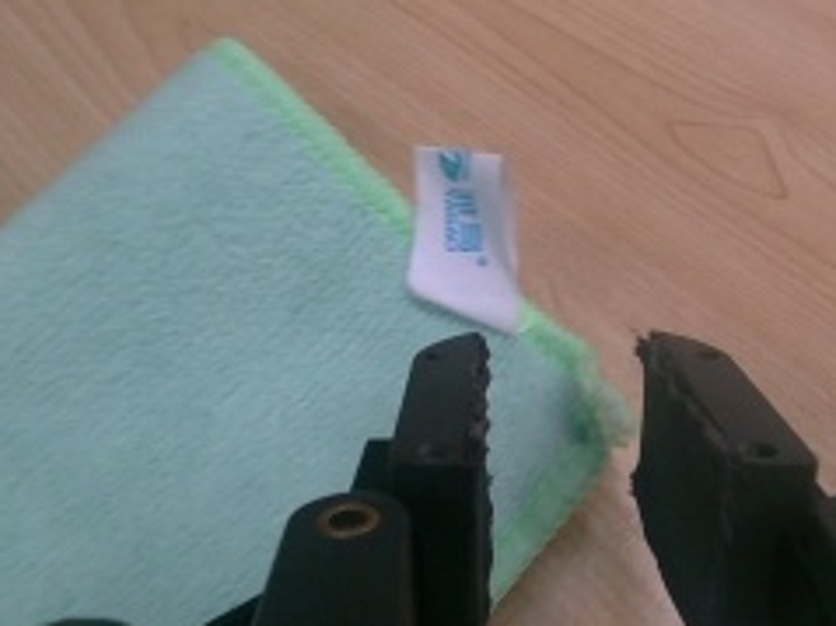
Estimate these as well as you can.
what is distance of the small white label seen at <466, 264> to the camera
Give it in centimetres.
Estimated at 15 centimetres.
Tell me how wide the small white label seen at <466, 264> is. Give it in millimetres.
My estimate is 20 millimetres.
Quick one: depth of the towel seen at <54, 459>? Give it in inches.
I'd estimate 5 inches.
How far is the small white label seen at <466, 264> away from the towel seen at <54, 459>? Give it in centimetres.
Approximately 8 centimetres.
